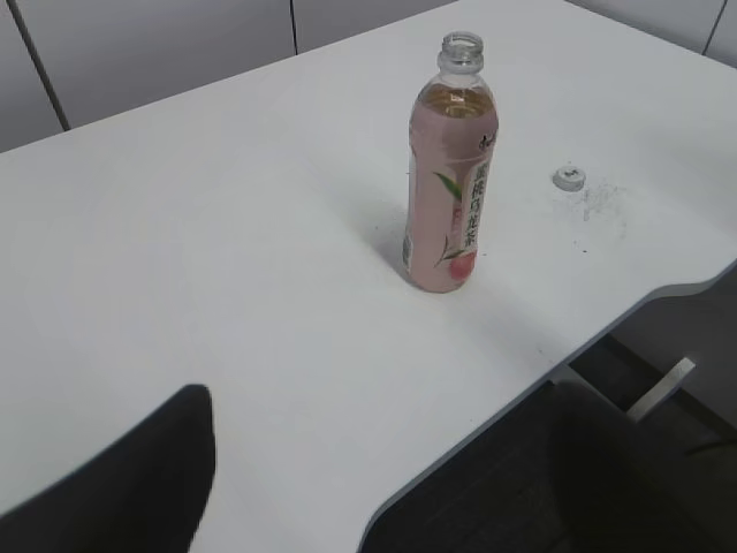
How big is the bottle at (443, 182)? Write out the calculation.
True span ≈ 16.2 cm
Edge pixels: (425, 289), (469, 33)
Apparent span = √((469 - 425)² + (289 - 33)²) = 260 px
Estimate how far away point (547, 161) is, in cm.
49.5
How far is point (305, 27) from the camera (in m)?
0.743
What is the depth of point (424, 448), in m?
0.306
